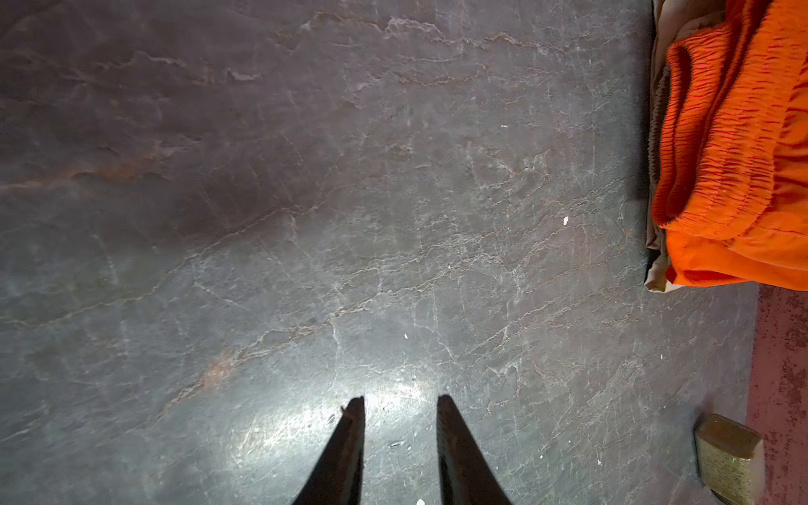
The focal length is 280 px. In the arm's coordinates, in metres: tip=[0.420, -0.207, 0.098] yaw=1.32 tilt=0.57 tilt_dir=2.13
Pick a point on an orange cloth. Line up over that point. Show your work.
Orange cloth: pixel (730, 197)
Where the gripper would land: (340, 331)
Gap right in the image ≈ 0.294 m
Gap up in the image ≈ 0.082 m
Image right, in the arm's axes = (cos(yaw), sin(yaw)) = (cos(1.32), sin(1.32)) = (0.248, 0.969)
Image up, in the arm's axes = (-sin(yaw), cos(yaw)) = (-0.969, 0.248)
Move = gap right · image right + gap up · image up = 0.294 · (0.248, 0.969) + 0.082 · (-0.969, 0.248) = (-0.007, 0.305) m
New position = tip + move = (0.420, -0.207) + (-0.007, 0.305) = (0.413, 0.098) m
Length of the move = √((-0.007)² + 0.305²) = 0.305 m
Lined up before the move (within 0.02 m)? 0.305 ≥ 0.02, so no
